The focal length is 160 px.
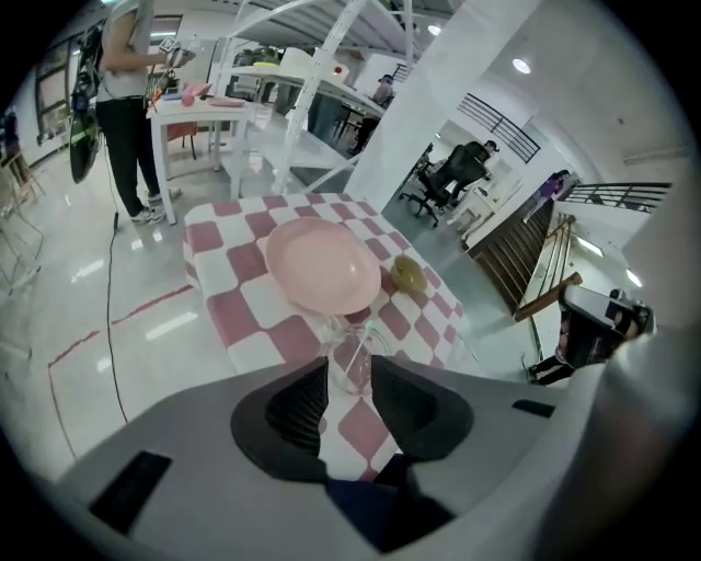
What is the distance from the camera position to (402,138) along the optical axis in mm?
665

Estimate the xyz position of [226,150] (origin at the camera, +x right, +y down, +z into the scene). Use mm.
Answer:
(-1296, -1361, 1269)

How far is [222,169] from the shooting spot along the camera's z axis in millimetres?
1297

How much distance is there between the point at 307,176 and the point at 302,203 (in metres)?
1.37

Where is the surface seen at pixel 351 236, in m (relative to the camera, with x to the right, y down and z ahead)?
(0.010, -0.103, 0.407)

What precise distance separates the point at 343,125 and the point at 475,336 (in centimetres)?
457.6

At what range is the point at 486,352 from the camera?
1.17 metres

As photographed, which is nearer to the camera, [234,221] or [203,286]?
[203,286]

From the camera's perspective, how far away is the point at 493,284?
2.10m

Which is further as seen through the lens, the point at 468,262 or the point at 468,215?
the point at 468,215

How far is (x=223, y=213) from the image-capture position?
30.8cm

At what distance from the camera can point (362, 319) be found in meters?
0.32

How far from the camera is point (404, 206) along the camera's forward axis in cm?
204.2

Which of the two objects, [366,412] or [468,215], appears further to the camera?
[468,215]

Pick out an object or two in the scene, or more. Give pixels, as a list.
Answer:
- glass (353, 353)

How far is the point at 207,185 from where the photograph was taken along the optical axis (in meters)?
1.12

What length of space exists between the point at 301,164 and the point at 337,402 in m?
0.95

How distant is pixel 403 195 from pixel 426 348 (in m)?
2.26
